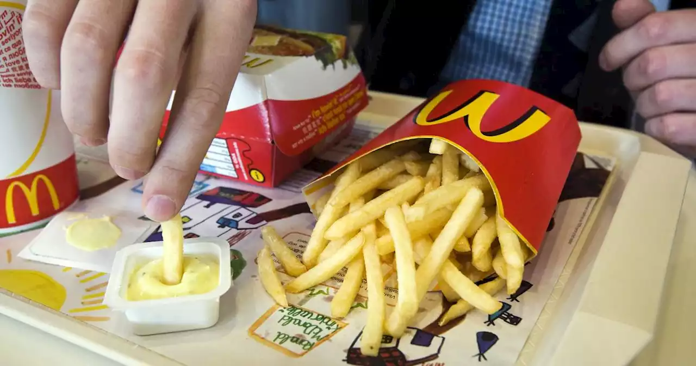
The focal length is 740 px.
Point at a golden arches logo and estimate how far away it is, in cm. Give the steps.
Pixel: (477, 116)
Opposite edges: (421, 109), (545, 124)
Size in pixels = √((545 - 421)² + (124 - 109)²) = 125 px
True size ≈ 7.2 cm
Distance from the camera = focal length × true size / size in pixels = 740 × 7.2 / 125 = 42.6 cm
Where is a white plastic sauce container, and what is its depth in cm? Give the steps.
Pixel: (172, 306)
Opposite edges: (104, 299), (230, 279)
Size in pixels = √((230 - 104)² + (299 - 279)²) = 128 px
True size ≈ 5.8 cm
Distance from the camera = focal length × true size / size in pixels = 740 × 5.8 / 128 = 33.5 cm
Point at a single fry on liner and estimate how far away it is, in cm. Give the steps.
Pixel: (372, 299)
Opposite edges: (372, 225), (374, 355)
Size in pixels = √((374 - 372)² + (355 - 225)²) = 130 px
True size ≈ 5.8 cm
Distance from the camera = focal length × true size / size in pixels = 740 × 5.8 / 130 = 33.0 cm
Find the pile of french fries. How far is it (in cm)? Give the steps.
Pixel: (404, 235)
Opposite edges: (258, 262), (504, 222)
Size in pixels = √((504 - 258)² + (262 - 222)²) = 249 px
True size ≈ 12.2 cm
Distance from the camera = focal length × true size / size in pixels = 740 × 12.2 / 249 = 36.3 cm
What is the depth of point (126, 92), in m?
0.293
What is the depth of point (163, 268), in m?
0.343
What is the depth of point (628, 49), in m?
0.518
